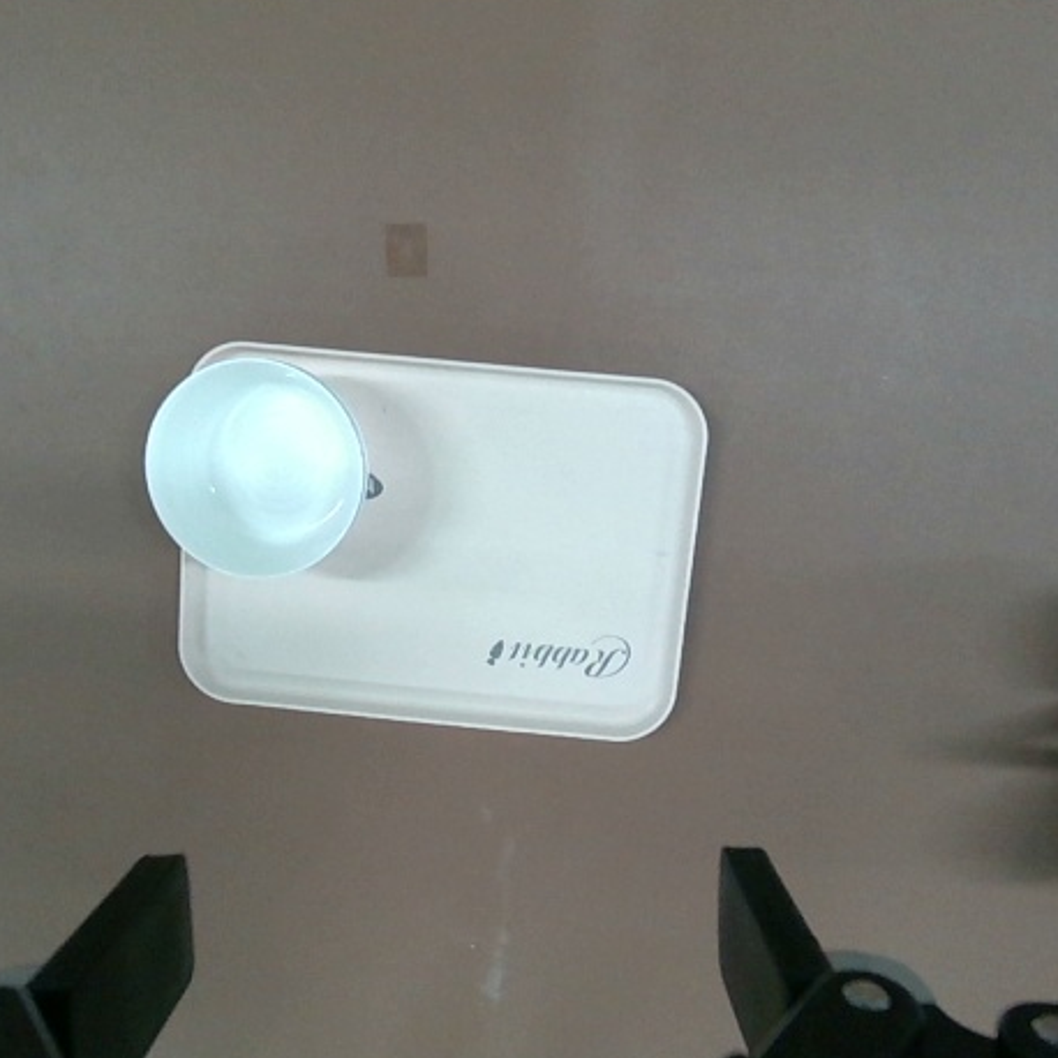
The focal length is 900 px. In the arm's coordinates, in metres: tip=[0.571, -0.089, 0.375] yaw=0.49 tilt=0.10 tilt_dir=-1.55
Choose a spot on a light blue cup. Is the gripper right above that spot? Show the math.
Light blue cup: pixel (255, 451)
Spot straight below the gripper: (525, 523)
Gap right in the image ~ -0.157 m
Gap up in the image ~ 0.048 m
Image right, in the arm's axes = (cos(yaw), sin(yaw)) = (cos(0.49), sin(0.49)) = (0.882, 0.471)
Image up, in the arm's axes = (-sin(yaw), cos(yaw)) = (-0.471, 0.882)
Move = gap right * image right + gap up * image up = -0.157 * (0.882, 0.471) + 0.048 * (-0.471, 0.882) = (-0.161, -0.032) m
Goal = tip + move = (0.571, -0.089) + (-0.161, -0.032) = (0.410, -0.121) m
Distance to move = sqrt((-0.161)**2 + (-0.032)**2) = 0.164 m
Lined up (within 0.02 m)? 0.164 >= 0.02, so no
